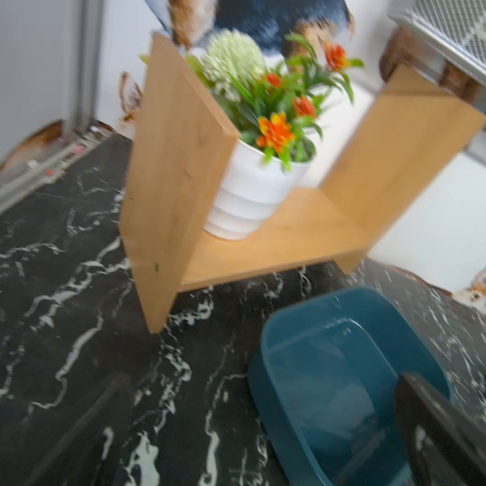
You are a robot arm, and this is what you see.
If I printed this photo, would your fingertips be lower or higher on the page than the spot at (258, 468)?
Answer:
higher
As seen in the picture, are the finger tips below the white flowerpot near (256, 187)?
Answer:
yes
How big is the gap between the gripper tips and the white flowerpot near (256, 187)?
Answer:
0.185 metres
